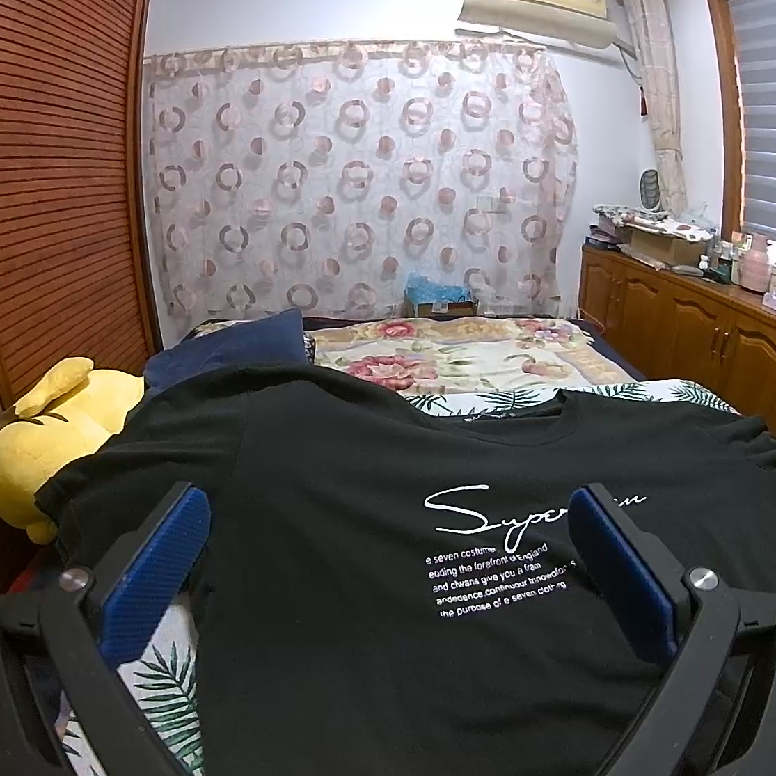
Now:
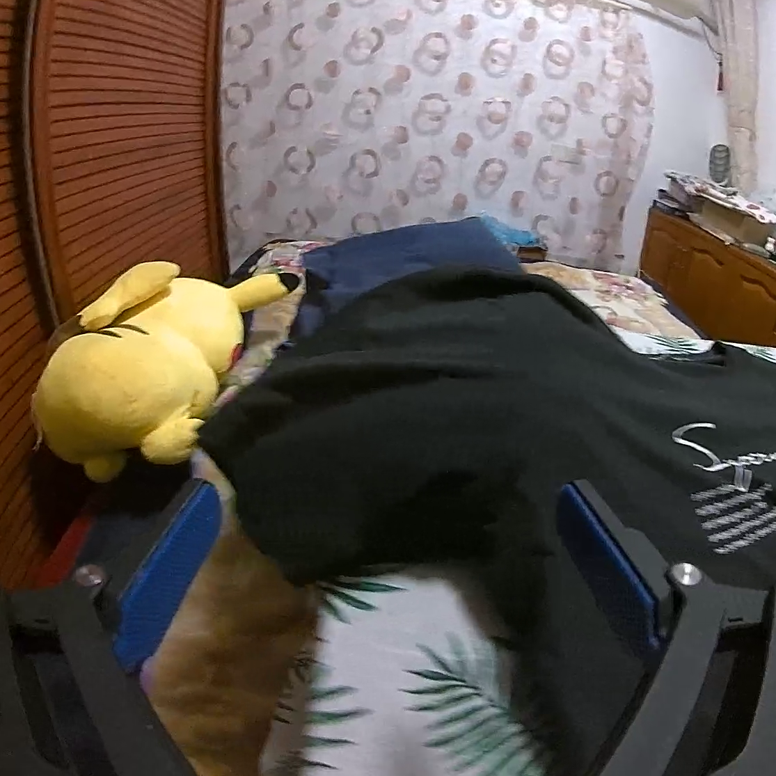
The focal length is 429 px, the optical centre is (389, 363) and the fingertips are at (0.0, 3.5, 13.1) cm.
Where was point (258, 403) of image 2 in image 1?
[66, 478]
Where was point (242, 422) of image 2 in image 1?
[59, 490]
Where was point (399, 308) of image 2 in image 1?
[181, 406]
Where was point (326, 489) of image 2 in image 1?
[99, 535]
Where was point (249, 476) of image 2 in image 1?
[67, 526]
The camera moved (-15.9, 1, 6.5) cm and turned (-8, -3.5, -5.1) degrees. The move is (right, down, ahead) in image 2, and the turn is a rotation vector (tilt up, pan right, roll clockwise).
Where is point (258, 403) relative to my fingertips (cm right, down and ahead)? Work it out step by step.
Same point in image 1: (66, 478)
Lens distortion: too large to triangulate
Depth by eye ≈ 19.7 cm
Right of the camera ≈ -6.2 cm
Down from the camera ≈ 1.9 cm
Offset = (right, down, depth) - fingertips = (-6.2, 1.9, 19.7) - (0.0, 3.5, 13.1) = (-6.2, -1.6, 6.6) cm
Between the fingers? no
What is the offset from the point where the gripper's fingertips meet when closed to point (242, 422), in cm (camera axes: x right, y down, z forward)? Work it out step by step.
Same point in image 1: (59, 490)
Lens distortion: too large to triangulate
Depth by eye ≈ 19.3 cm
Right of the camera ≈ -6.9 cm
Down from the camera ≈ 2.8 cm
Offset = (right, down, depth) - fingertips = (-6.9, 2.8, 19.3) - (0.0, 3.5, 13.1) = (-6.9, -0.7, 6.2) cm
Between the fingers? no
